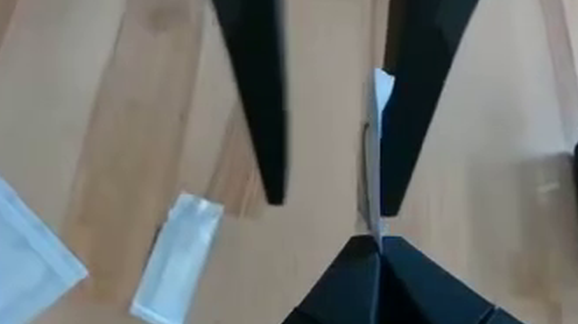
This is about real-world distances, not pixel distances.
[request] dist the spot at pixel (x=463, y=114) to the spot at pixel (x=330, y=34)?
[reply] About 95 millimeters.
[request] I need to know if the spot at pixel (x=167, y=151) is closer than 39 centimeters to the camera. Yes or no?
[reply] Yes.
